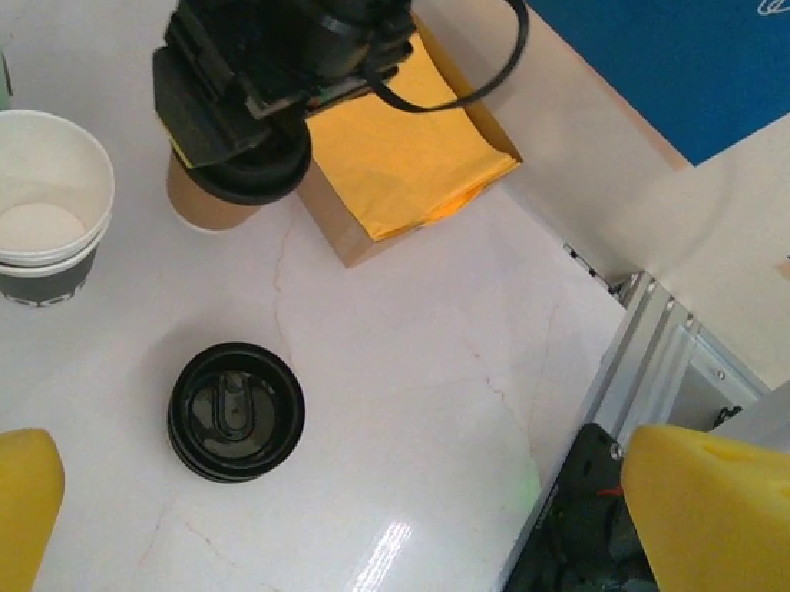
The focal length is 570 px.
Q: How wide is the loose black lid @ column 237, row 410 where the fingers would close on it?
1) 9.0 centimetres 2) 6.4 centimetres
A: 1
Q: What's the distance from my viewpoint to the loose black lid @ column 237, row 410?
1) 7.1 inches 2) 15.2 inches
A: 2
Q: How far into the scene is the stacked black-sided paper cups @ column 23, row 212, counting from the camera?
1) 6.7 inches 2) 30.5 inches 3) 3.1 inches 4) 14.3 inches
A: 4
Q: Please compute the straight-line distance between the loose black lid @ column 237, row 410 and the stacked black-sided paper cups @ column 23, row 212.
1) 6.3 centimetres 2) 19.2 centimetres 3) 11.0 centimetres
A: 2
